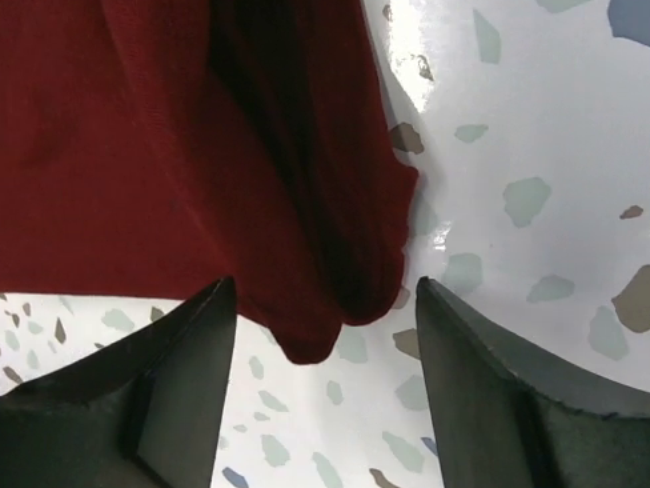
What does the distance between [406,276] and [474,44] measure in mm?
73

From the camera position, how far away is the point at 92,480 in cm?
6.3

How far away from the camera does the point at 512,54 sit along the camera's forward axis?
0.13m

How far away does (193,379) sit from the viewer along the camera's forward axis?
4.13 inches

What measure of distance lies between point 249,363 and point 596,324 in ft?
0.44

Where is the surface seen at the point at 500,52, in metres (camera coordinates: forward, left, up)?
(0.128, -0.044, 0.048)

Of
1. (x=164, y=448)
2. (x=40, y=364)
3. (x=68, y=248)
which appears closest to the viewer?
(x=164, y=448)

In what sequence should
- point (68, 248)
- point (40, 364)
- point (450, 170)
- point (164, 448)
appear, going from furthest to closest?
1. point (40, 364)
2. point (68, 248)
3. point (450, 170)
4. point (164, 448)

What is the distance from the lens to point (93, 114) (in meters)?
0.16

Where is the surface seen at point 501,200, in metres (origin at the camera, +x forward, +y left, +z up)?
(0.144, -0.049, 0.012)

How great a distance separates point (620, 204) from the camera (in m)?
0.13

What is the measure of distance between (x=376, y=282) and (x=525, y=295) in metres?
0.04

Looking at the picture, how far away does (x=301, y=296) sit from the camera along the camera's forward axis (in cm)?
15.4

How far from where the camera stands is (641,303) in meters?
0.14

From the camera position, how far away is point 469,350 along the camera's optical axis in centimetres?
9.6

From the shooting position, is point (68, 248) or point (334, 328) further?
point (68, 248)

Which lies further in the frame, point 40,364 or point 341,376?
point 40,364

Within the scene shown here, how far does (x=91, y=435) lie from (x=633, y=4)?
5.16 inches

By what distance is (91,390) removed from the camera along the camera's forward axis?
7.3 centimetres

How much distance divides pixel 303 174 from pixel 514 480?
0.10 meters

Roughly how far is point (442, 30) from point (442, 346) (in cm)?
7.9

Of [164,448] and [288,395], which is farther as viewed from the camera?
[288,395]

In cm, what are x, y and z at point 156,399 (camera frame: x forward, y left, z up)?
(8.3, 2.7, -2.4)
